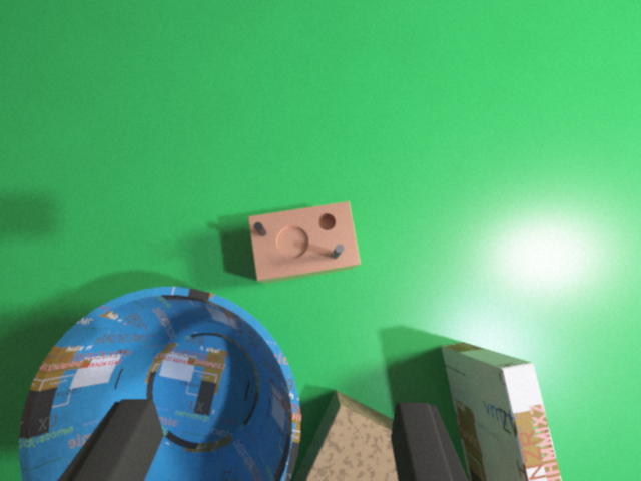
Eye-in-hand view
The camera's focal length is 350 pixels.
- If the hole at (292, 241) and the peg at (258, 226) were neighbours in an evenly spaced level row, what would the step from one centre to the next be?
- 0.9 in
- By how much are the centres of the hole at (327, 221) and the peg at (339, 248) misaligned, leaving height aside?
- 1.0 in
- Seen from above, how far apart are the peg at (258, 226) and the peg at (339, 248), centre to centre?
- 2.1 in
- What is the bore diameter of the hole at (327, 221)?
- 0.5 in
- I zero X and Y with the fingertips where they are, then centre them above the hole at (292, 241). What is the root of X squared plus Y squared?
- 2.9 in
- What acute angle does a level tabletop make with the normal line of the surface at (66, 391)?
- 19 degrees
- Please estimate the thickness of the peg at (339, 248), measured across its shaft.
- 0.2 in
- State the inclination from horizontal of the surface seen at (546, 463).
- 0 degrees
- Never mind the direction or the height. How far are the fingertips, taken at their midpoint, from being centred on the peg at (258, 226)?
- 3.3 in
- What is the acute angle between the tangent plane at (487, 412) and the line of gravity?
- 0 degrees
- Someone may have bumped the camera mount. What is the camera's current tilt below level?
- 81 degrees
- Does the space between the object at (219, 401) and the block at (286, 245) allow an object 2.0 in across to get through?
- No
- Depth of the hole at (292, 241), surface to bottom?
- 0.2 in
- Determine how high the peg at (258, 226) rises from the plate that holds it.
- 0.9 in
